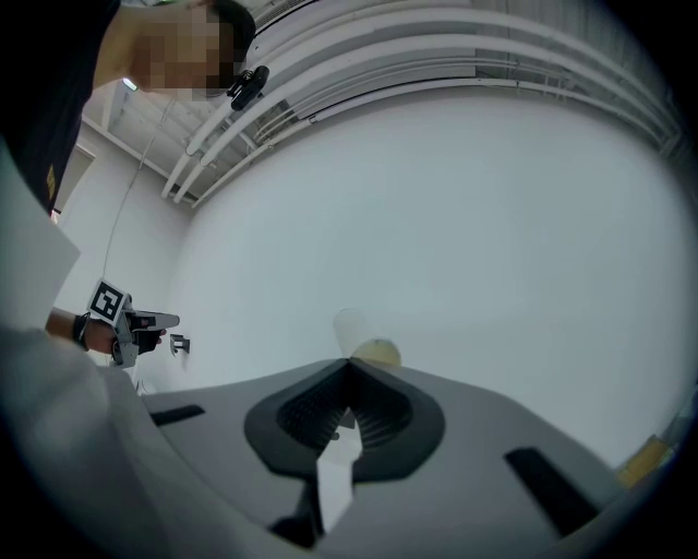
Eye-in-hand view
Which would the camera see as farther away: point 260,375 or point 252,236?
Point 252,236.
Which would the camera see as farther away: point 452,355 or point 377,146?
Point 377,146.
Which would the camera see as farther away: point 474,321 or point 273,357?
Point 273,357.
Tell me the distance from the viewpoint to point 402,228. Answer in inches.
17.4 inches.
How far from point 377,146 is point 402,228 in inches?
17.9 inches.
